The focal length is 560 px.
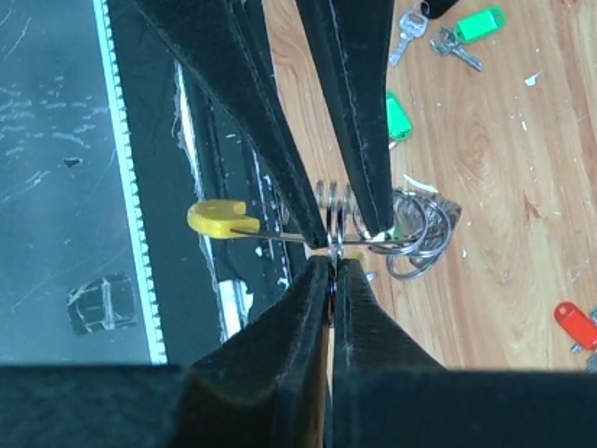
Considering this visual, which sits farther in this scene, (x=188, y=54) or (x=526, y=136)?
(x=526, y=136)

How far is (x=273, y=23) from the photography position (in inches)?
19.78

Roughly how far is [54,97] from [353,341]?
50.0 centimetres

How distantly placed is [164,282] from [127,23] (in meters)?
0.232

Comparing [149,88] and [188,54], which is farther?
[149,88]

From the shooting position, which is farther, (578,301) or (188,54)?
(578,301)

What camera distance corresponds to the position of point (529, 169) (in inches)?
18.85

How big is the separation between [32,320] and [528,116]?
1.546ft

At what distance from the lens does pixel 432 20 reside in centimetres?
48.7

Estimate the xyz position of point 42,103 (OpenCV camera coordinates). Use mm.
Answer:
(-225, -108, 518)

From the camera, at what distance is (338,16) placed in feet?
0.330

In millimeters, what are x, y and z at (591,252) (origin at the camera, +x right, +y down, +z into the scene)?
(259, 25, 473)

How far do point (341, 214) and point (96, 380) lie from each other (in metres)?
0.106

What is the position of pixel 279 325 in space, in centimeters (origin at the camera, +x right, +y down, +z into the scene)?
(-0.3, 1.7, 9.8)

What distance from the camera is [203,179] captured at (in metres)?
0.504

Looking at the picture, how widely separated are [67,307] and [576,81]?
1.615 ft

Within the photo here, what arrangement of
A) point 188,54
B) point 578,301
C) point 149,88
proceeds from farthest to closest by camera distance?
point 149,88 > point 578,301 > point 188,54

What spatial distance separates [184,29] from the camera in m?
0.097

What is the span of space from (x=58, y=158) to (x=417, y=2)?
13.69 inches

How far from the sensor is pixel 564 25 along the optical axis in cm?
47.6

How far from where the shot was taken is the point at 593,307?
472 mm

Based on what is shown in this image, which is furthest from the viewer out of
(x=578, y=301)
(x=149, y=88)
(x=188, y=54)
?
(x=149, y=88)

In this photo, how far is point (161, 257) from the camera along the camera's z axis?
1.663ft
